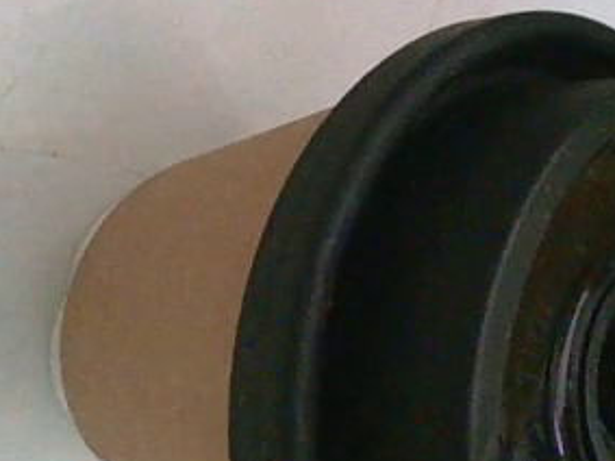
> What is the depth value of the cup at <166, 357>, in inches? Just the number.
5
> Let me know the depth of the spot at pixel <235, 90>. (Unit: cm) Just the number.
18
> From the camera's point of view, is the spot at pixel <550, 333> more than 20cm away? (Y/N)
N
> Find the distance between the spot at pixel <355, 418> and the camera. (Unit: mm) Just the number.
75
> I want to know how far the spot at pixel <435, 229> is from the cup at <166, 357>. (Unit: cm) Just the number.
5
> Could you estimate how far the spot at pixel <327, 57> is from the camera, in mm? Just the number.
192
